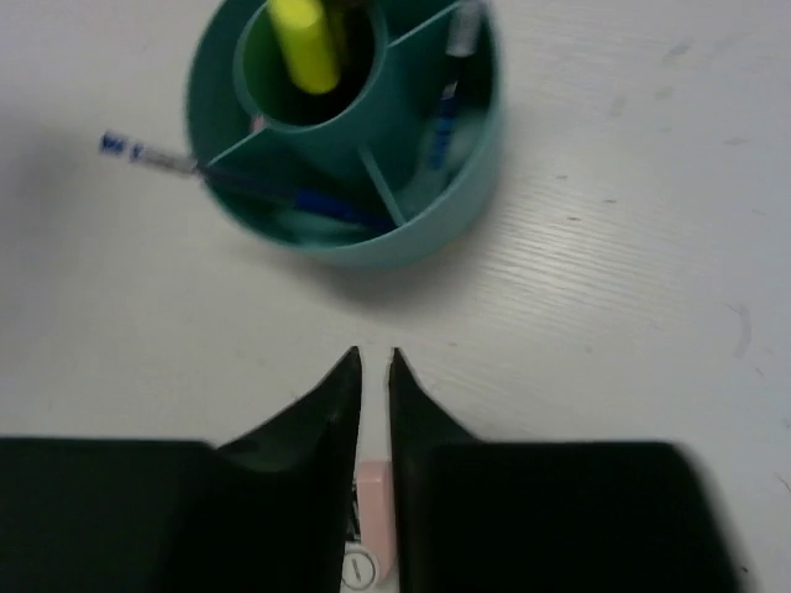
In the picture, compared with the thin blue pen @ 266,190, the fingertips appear lower.
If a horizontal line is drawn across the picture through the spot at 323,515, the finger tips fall above it.
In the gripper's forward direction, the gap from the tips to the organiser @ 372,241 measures 6.5 centimeters.
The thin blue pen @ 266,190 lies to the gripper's left.
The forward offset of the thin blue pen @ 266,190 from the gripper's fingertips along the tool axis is 10.4 centimeters.
